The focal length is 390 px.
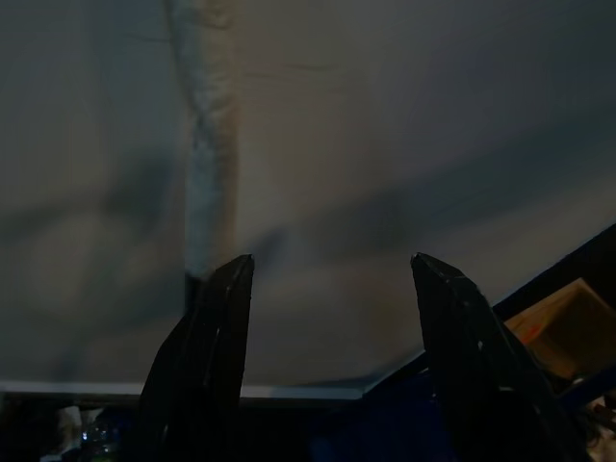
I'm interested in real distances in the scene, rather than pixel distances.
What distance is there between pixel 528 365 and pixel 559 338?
95.1cm

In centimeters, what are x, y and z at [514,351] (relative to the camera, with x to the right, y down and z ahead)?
(3.7, 2.2, 7.2)

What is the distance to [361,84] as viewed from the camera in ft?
0.57

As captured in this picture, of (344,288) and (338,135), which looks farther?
(344,288)

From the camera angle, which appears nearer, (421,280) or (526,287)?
(421,280)

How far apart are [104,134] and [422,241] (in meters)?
0.20

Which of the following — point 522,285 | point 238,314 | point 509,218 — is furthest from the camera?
point 522,285

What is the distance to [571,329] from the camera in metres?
0.83

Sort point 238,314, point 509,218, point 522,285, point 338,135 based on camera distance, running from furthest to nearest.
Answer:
point 522,285 > point 509,218 > point 338,135 > point 238,314

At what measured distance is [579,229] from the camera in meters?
0.28

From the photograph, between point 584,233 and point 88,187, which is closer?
point 88,187

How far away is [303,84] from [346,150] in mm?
47

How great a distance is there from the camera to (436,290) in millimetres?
94

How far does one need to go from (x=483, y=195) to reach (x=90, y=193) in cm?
22.6

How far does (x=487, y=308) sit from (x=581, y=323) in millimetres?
923

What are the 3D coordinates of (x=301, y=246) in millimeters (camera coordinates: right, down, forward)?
(-8, 12, 271)

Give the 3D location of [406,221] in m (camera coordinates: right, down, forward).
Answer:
(0.061, -0.005, 0.257)

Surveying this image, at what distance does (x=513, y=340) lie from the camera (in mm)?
74

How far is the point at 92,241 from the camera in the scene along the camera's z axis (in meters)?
0.25

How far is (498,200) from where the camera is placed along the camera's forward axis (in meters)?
0.25

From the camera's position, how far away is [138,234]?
241 millimetres

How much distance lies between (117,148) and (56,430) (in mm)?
580

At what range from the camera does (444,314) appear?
8.8 cm
